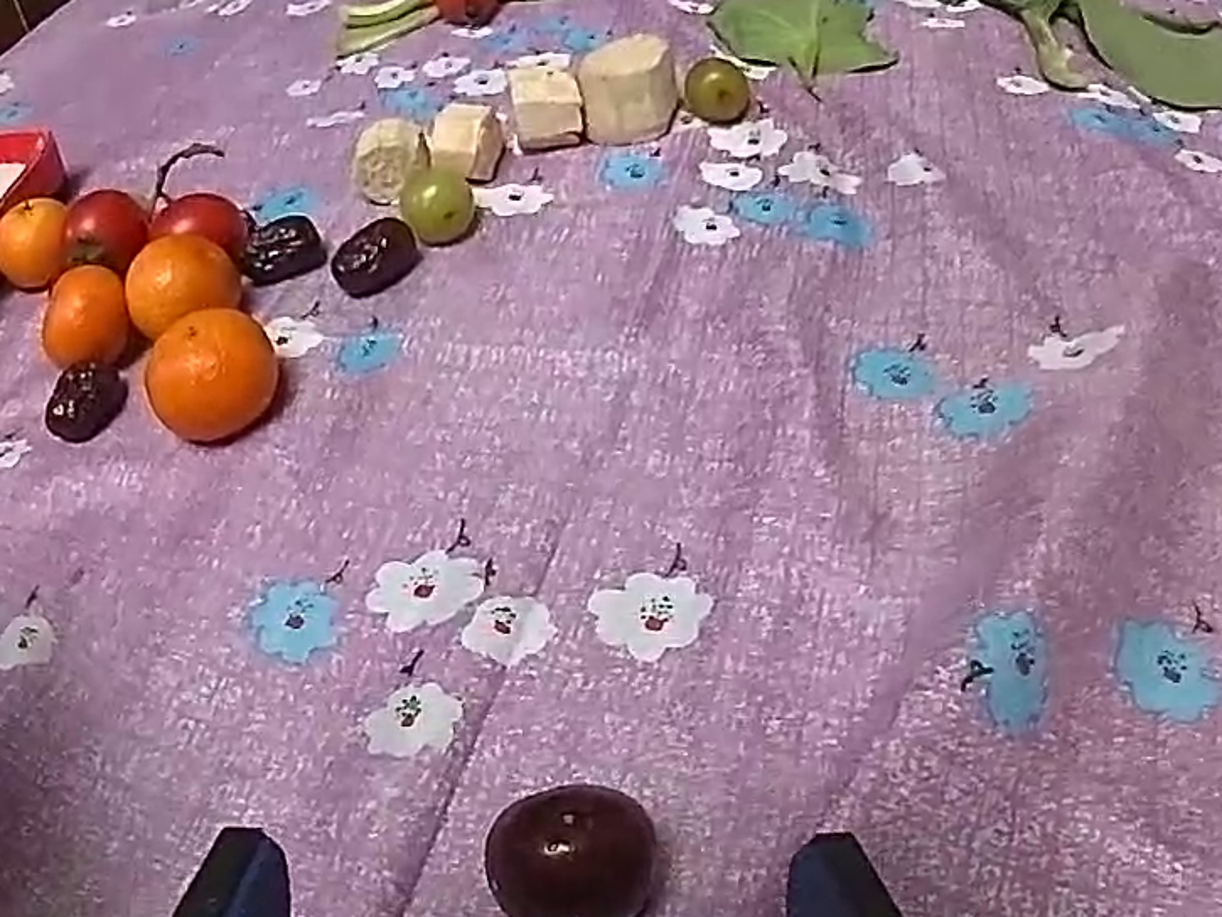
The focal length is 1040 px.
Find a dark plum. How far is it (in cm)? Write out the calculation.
Location: (572, 860)
Edge pixels: (482, 862), (659, 862)
Apparent span = 659 - 482 = 177 px
Actual span ~ 2.9 cm
Depth = focal length * actual span / apparent span = 1040 * 2.9 / 177 = 17.0 cm
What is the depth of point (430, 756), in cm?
20.0
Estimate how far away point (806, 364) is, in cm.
25.3
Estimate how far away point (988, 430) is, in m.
0.230
